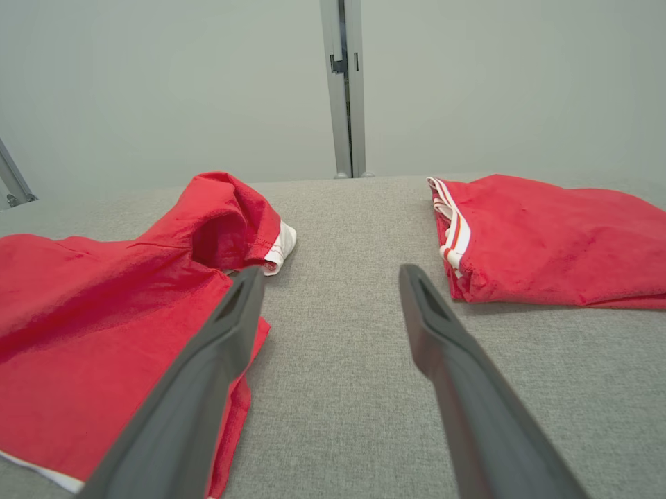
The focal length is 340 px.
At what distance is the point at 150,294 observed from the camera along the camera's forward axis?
0.864 ft

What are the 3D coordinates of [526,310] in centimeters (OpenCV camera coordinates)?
(14.2, 4.5, 25.6)

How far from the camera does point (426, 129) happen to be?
2.588ft

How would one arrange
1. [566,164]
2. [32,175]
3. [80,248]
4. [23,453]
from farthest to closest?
[32,175] → [566,164] → [80,248] → [23,453]

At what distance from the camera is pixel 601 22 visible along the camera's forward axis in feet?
2.084

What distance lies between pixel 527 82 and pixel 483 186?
505 millimetres

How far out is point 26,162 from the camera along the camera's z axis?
38.41 inches

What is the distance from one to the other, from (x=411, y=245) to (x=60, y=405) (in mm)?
301

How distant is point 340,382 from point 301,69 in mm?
724

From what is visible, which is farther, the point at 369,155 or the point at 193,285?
the point at 369,155

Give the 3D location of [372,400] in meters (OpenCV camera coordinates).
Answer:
(0.025, 0.093, 0.214)

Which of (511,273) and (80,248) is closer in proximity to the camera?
(511,273)

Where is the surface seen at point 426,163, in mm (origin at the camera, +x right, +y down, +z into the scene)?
(223, -205, 832)

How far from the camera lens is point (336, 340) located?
0.817 ft

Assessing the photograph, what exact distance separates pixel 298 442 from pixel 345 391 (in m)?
0.041

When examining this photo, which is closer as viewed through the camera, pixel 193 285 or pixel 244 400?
pixel 244 400

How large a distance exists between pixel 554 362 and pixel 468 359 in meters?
0.190

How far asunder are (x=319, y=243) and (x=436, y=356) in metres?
0.269

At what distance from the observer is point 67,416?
0.694 ft

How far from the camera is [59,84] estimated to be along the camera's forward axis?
2.740 feet

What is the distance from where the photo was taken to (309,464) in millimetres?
191

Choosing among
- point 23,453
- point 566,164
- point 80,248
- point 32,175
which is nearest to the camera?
point 23,453

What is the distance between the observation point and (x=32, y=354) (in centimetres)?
24.7
